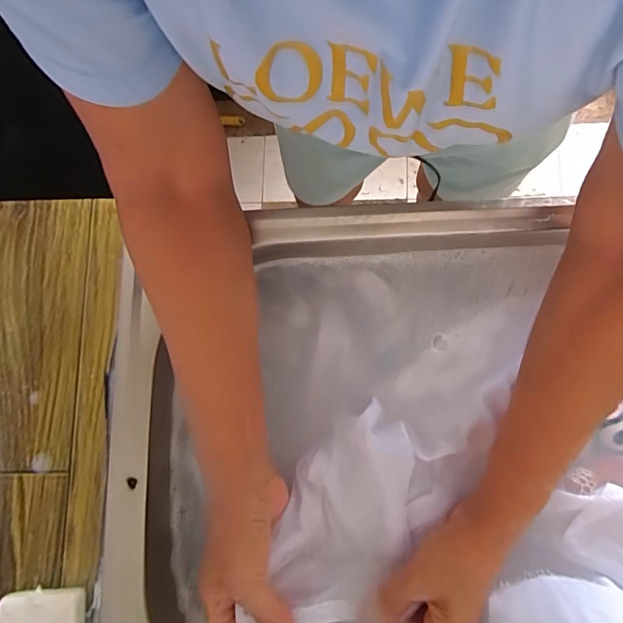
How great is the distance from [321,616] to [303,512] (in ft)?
0.231

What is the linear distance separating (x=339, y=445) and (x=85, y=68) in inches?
11.60

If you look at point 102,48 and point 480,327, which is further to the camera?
point 480,327

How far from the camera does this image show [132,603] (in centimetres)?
33.5

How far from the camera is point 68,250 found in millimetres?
387

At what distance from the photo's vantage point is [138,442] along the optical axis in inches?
13.94

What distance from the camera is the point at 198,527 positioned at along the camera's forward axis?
38.5cm

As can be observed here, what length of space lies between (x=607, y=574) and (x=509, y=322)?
0.649ft

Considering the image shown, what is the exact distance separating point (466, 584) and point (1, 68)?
0.879m

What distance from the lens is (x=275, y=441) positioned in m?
0.369

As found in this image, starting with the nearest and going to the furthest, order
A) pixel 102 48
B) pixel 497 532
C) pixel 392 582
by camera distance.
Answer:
pixel 102 48 < pixel 497 532 < pixel 392 582

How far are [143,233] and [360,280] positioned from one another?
172mm

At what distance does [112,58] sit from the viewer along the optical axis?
8.31 inches

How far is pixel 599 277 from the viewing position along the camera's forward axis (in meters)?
0.262

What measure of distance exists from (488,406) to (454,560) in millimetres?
113

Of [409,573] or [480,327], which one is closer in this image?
[409,573]

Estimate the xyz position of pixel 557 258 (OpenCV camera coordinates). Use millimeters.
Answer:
(201, -43, 352)

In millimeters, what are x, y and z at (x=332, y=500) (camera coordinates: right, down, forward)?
(18, 147, 353)

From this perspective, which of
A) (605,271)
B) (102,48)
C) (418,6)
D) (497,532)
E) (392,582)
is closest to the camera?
(418,6)

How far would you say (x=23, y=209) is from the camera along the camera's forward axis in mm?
399

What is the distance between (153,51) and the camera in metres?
0.221

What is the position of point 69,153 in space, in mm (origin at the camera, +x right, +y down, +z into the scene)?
(-417, -275, 812)
